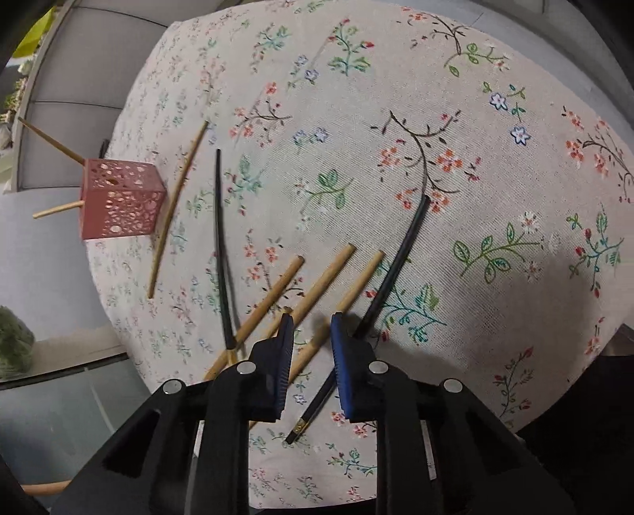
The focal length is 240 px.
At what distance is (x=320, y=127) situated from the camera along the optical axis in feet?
0.393

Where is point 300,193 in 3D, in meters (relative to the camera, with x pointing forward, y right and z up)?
(0.131, -0.007, 0.038)

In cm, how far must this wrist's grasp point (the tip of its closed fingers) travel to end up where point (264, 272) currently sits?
4.9

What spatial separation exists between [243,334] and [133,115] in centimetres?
45.8

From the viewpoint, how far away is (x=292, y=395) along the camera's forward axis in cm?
15.0

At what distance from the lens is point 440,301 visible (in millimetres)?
97

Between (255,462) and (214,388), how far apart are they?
222 millimetres

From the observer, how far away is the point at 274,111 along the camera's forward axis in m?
0.135

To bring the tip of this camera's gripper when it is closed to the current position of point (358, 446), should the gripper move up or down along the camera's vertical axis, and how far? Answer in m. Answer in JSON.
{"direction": "down", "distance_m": 0.085}

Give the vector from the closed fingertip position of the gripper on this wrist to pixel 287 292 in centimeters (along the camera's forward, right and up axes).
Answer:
(1.4, -1.7, 1.9)

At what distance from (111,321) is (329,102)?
0.548m

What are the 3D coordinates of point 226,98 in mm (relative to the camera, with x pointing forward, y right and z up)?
(160, -72, 135)

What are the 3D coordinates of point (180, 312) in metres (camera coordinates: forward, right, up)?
(0.225, -0.139, -0.053)

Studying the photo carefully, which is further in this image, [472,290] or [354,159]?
[354,159]

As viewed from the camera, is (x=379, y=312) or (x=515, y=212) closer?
(x=515, y=212)

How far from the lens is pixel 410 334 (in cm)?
10.6

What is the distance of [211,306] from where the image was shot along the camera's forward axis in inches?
7.43

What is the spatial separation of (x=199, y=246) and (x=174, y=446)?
0.560 ft

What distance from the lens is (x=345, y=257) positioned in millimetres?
120

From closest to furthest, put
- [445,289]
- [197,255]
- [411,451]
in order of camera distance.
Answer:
[411,451], [445,289], [197,255]

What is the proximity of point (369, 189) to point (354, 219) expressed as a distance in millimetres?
17

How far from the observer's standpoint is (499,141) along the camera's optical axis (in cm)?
7.3

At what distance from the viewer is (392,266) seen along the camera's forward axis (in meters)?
0.107

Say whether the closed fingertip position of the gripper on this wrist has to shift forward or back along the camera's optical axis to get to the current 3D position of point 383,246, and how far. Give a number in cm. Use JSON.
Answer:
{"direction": "back", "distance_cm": 2.0}

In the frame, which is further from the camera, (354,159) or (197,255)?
(197,255)

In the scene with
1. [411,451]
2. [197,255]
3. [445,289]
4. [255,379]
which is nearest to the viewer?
[411,451]

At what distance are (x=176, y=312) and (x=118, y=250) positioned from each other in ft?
0.840
